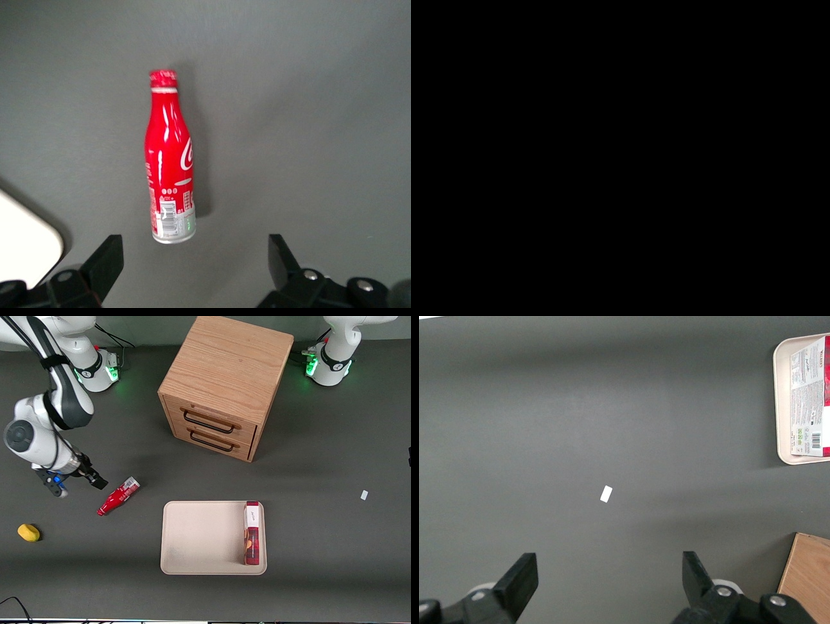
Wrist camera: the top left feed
> How far is the coke bottle at (169, 172) from my fingertips? A rough figure will do.
10 cm.
